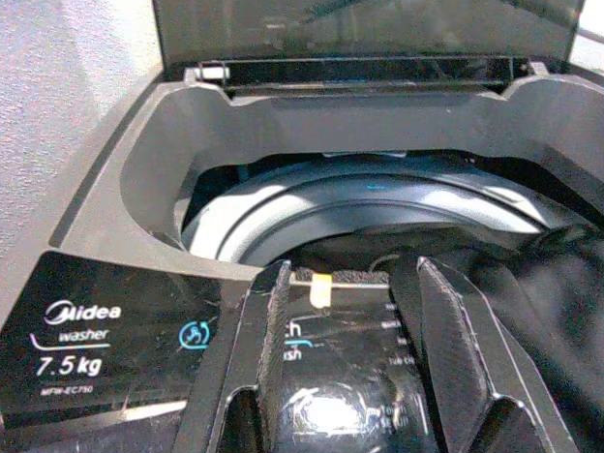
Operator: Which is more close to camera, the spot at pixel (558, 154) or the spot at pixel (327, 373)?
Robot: spot at pixel (327, 373)
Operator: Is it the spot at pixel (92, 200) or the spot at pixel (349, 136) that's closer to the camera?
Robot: spot at pixel (92, 200)
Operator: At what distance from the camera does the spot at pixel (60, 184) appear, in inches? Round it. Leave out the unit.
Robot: 9
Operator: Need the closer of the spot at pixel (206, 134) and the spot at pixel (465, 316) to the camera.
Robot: spot at pixel (465, 316)
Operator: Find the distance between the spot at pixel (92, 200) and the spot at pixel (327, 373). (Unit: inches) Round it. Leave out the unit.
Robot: 7
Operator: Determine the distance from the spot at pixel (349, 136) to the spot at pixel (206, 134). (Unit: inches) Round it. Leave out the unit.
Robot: 6
